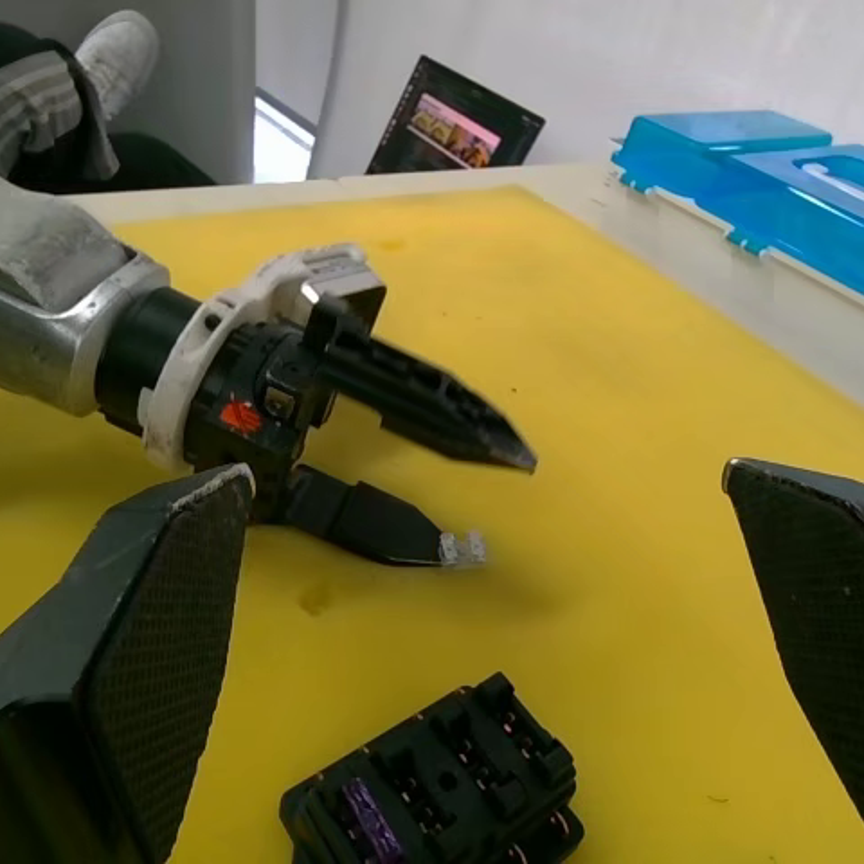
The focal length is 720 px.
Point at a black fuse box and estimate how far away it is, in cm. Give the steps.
Pixel: (467, 783)
Endpoints: (326, 768), (573, 768)
Apparent size = 573 - 326 = 247 px
Real size ≈ 6.4 cm
Distance from the camera = focal length · real size / apparent size = 720 · 6.4 / 247 = 18.7 cm
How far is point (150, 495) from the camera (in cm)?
8.3
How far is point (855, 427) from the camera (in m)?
0.41
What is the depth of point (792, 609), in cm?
8.7
